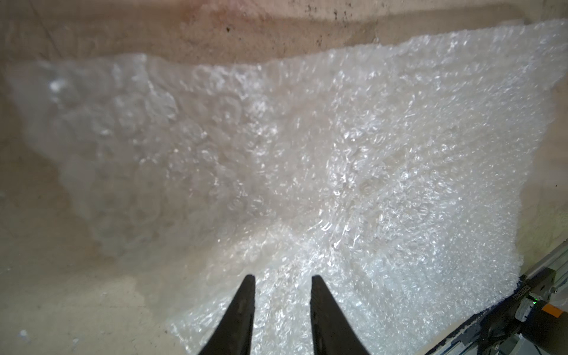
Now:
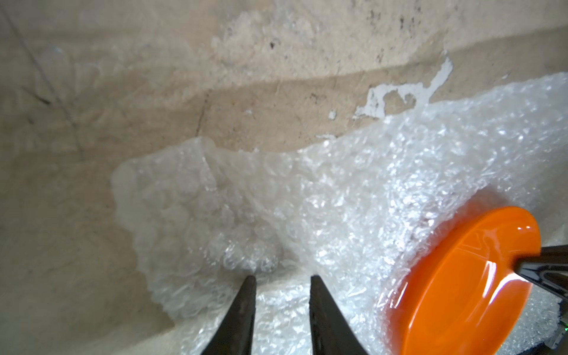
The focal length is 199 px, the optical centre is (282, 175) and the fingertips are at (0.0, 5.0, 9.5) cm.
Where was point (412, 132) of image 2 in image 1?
[350, 70]
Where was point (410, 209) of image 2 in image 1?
[349, 143]
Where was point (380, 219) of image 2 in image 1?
[326, 152]
